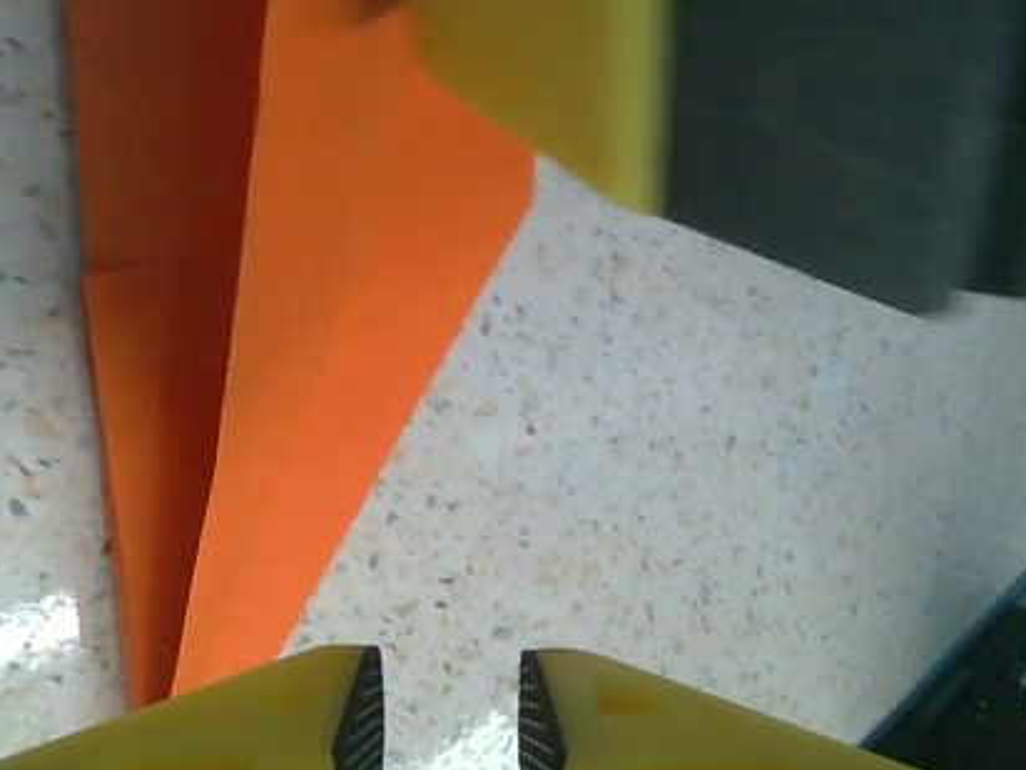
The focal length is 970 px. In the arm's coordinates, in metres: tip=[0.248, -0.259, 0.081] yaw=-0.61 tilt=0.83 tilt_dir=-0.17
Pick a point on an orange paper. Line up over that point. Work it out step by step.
Orange paper: pixel (297, 148)
Going straight down, the gripper lands at: (118, 516)
Error right in the picture ≈ 0.025 m
Error up in the picture ≈ 0.054 m
Picture right, in the arm's axes = (cos(yaw), sin(yaw)) = (cos(-0.61), sin(-0.61)) = (0.820, -0.573)
Picture up, in the arm's axes = (-sin(yaw), cos(yaw)) = (0.573, 0.820)
Move = error right × picture right + error up × picture up = 0.025 × (0.820, -0.573) + 0.054 × (0.573, 0.820) = (0.051, 0.030) m
Goal = tip + move = (0.248, -0.259) + (0.051, 0.030) = (0.299, -0.229) m
Length of the move = √(0.051² + 0.030²) = 0.059 m
Lined up before the move (within 0.02 m)? 0.059 ≥ 0.02, so no
